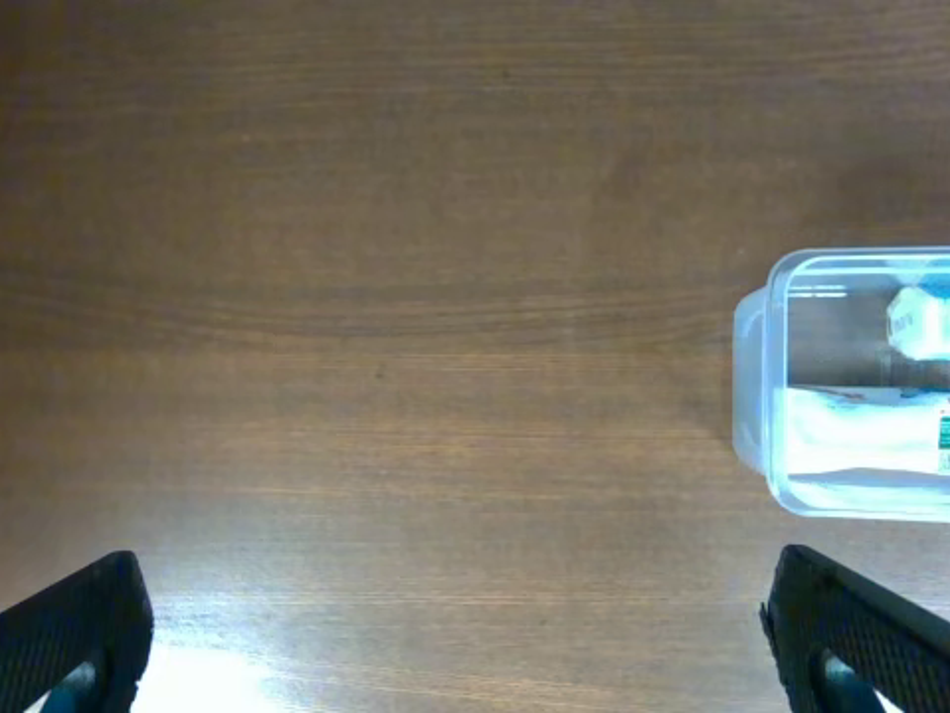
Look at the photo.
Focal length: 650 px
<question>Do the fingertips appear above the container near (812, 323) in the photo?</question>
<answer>No.</answer>
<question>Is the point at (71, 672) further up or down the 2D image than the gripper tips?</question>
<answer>The point at (71, 672) is further down in the 2D image.</answer>
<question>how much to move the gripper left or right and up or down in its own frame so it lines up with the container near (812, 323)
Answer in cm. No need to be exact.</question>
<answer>It's 22 cm to the right and 9 cm down in the gripper's frame.</answer>
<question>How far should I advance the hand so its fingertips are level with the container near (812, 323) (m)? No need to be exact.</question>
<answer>Roughly 0.31 m.</answer>
